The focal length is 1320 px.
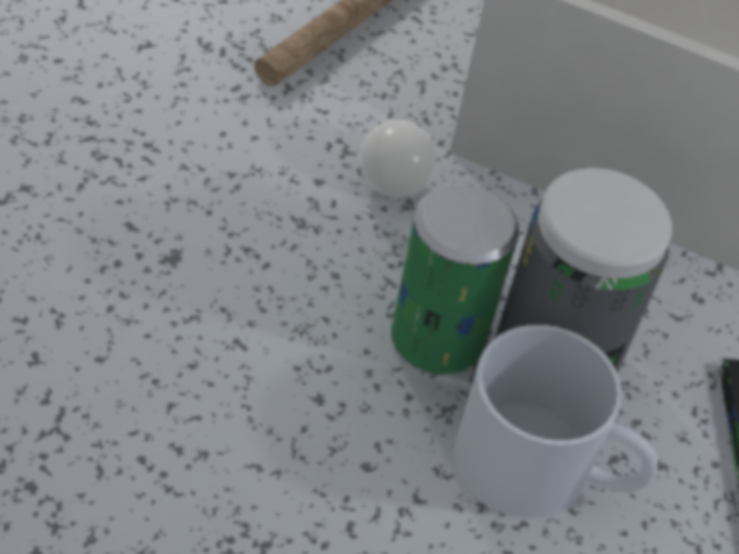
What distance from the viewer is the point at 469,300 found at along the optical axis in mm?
823

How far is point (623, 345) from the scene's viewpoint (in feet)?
2.770

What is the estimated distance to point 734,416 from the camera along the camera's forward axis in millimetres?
876

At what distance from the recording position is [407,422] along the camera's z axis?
857 mm

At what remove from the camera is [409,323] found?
859mm

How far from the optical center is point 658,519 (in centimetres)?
83.0

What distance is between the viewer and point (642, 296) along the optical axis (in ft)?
2.643
